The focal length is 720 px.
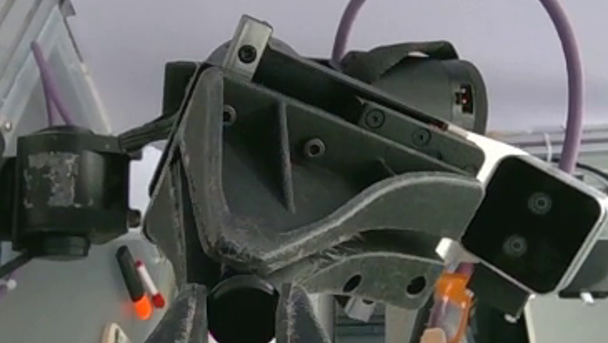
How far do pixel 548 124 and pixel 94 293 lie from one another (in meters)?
0.569

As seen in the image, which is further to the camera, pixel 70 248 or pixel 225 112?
pixel 70 248

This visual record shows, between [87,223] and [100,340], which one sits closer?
[87,223]

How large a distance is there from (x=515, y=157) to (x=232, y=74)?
116 mm

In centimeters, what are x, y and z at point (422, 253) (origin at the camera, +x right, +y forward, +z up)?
(4.0, 24.7, -2.8)

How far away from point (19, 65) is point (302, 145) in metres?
0.513

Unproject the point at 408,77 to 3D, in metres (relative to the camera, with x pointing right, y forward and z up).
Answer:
(0.046, 0.324, 0.041)

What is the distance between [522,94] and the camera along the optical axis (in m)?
0.844

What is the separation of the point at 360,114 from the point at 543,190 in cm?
8.0

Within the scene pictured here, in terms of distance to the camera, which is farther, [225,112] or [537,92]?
[537,92]

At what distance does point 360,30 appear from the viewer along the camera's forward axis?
78.7cm

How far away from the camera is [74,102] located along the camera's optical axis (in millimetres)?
777

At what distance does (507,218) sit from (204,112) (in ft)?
0.428

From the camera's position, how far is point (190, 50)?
805 millimetres

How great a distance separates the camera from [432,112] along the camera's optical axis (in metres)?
0.321

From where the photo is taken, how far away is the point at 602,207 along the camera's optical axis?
10.32 inches

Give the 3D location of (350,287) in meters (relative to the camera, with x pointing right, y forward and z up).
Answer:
(0.015, 0.232, -0.037)

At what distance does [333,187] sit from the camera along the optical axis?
0.724 ft

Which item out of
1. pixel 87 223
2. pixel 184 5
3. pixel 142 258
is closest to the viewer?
pixel 87 223

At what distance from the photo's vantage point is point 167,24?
78.2 cm

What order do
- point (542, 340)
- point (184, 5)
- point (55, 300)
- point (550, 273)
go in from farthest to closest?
point (542, 340)
point (184, 5)
point (55, 300)
point (550, 273)

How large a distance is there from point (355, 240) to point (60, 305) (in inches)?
22.28

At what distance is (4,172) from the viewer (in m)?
0.500
